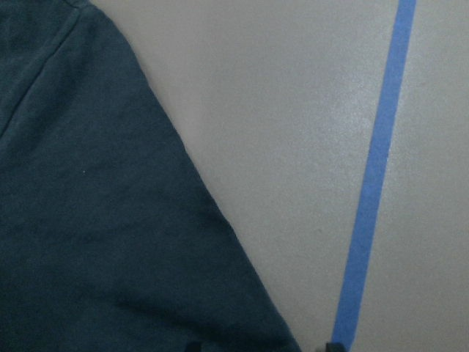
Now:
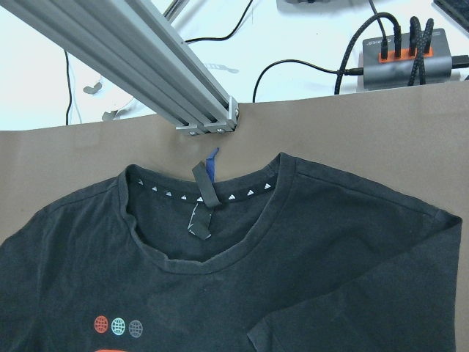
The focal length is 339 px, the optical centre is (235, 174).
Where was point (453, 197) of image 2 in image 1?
[130, 10]
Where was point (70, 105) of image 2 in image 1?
out of view
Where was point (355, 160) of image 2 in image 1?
out of view
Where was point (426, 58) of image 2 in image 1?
out of view
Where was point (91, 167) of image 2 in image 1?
out of view
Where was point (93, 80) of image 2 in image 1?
out of view
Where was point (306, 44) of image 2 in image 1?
out of view
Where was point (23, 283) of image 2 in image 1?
out of view
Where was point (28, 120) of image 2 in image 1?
out of view
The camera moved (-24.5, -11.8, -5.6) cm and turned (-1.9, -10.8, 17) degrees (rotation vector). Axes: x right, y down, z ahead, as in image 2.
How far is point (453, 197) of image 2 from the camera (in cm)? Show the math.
Match in image 1: (130, 10)
Lens distortion: small
Without the rotation = (130, 10) rotated by (1.9, 10.8, -17) degrees = (152, 32)
Disparity in x = 152 - 453 = -301 px
Pixels from centre = 152 - 235 = -83 px
Depth = (focal length * move right - pixels from centre * move ahead) / disparity = (339 * (-24.5) - (-83) * (-5.6)) / (-301) = (-8305.5 - 464.8) / (-301) = -8770.3 / (-301) = 29.1 cm
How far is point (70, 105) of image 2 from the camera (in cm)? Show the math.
Match in image 1: out of view, so can't triangulate
Depth by eye ~ 61.0 cm
